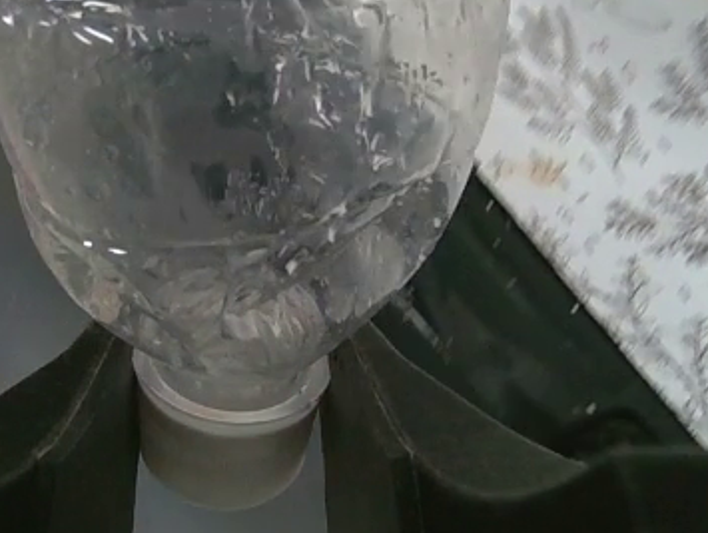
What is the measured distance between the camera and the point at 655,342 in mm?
328

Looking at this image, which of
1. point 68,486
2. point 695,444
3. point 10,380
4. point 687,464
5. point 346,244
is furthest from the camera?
point 10,380

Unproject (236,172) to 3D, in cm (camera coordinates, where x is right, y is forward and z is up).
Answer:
(-1.3, 8.3, 1.0)

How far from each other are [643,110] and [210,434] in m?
0.235

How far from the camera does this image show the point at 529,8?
29.7 centimetres

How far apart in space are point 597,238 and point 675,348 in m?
0.052

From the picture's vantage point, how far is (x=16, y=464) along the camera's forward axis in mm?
68

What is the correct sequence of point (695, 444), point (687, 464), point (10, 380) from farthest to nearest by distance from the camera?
point (10, 380) > point (695, 444) > point (687, 464)

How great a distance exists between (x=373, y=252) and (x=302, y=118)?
0.023 meters

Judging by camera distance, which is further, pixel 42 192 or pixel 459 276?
pixel 459 276

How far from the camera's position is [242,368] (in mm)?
102

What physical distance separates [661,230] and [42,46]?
0.899 feet

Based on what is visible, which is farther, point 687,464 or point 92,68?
point 92,68

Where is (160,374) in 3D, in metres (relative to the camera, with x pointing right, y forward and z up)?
(-0.027, 0.108, -0.015)

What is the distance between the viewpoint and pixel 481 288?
0.350 meters

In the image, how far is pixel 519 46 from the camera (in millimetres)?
304

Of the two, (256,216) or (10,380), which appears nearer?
(256,216)

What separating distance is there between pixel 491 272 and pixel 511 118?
0.067 meters

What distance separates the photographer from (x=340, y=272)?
9.7cm

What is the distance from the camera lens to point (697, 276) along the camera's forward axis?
311 mm

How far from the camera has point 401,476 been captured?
7.4 cm

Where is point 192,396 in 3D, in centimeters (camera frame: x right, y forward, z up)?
(-2.3, 11.0, -1.8)

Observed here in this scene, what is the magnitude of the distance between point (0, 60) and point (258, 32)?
0.030 metres
